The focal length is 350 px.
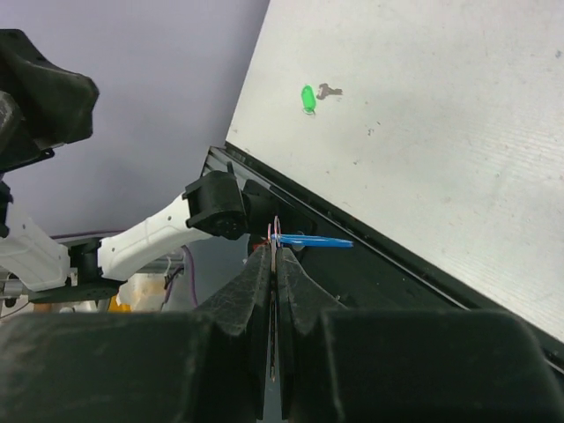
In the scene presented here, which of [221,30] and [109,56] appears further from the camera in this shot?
[221,30]

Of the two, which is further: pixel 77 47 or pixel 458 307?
pixel 77 47

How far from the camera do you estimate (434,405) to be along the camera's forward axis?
0.029 meters

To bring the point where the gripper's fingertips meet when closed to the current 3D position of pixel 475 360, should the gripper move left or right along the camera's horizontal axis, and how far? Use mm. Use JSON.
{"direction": "right", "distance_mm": 21}

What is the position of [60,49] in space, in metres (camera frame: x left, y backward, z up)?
(0.358, -0.559, 0.262)

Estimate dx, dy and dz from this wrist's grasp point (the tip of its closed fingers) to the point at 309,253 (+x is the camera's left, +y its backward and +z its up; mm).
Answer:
(-46, -360, -44)

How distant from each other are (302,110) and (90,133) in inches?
14.09

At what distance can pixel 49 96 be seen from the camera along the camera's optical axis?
0.251m

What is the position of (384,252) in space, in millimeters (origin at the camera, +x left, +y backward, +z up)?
(-126, -417, -51)

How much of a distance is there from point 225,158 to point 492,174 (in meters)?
0.520

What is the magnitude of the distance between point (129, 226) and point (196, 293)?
0.207m

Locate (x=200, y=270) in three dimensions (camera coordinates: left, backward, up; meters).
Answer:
(0.175, -0.764, -0.132)

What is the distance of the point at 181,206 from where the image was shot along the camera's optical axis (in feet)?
1.622

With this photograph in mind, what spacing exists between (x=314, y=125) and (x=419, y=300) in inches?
11.70

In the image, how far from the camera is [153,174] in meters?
0.741

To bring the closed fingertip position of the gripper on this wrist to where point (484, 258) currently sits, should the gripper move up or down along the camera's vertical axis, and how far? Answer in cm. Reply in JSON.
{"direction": "down", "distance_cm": 2.8}

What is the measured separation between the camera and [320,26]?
554 mm

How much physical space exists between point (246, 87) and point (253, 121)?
0.088 meters

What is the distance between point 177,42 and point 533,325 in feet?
2.271

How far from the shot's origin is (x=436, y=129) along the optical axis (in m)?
0.380

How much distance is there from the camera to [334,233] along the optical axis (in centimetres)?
47.9

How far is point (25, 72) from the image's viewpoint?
0.836 ft

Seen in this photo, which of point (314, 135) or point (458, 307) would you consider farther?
point (314, 135)

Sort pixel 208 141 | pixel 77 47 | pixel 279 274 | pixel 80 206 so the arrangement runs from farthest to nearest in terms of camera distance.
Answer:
pixel 208 141, pixel 80 206, pixel 77 47, pixel 279 274

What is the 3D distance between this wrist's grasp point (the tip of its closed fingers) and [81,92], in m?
0.187

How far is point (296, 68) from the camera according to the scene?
58.8 centimetres

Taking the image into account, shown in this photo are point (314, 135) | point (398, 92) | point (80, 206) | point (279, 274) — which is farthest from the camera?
point (80, 206)
